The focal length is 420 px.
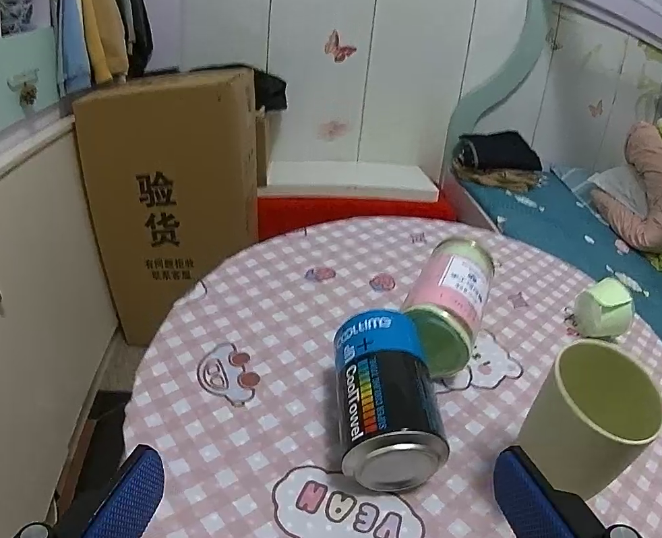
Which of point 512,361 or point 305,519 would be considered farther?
point 512,361

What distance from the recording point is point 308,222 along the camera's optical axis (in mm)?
1464

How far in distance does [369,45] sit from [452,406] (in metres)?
1.567

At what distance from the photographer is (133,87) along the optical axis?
941mm

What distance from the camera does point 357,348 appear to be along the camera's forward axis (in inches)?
10.70

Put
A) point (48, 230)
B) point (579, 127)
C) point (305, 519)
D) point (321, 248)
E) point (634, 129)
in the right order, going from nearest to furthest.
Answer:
1. point (305, 519)
2. point (321, 248)
3. point (48, 230)
4. point (634, 129)
5. point (579, 127)

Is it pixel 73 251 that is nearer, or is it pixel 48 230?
pixel 48 230

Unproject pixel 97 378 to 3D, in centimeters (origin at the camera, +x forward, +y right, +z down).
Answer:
(108.7, -71.0, 30.8)

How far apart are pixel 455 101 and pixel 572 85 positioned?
1.961ft

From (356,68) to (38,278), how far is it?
1358 millimetres

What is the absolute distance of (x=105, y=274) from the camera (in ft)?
3.818

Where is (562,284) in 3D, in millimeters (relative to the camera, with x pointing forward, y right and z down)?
(471, 292, 10)

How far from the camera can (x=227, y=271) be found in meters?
0.446

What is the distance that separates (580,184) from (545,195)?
0.890 ft

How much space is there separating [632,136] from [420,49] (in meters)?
0.939

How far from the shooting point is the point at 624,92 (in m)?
1.539

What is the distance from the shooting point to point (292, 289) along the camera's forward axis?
423 millimetres

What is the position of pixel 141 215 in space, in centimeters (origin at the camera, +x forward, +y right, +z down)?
(106.0, -51.5, -16.1)

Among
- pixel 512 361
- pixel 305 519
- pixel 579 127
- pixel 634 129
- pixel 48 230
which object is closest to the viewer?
pixel 305 519

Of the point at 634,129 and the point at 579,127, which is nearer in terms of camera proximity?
the point at 634,129

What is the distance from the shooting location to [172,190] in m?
1.027

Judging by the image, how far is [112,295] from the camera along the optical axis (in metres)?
1.203

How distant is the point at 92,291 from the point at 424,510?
115.5cm
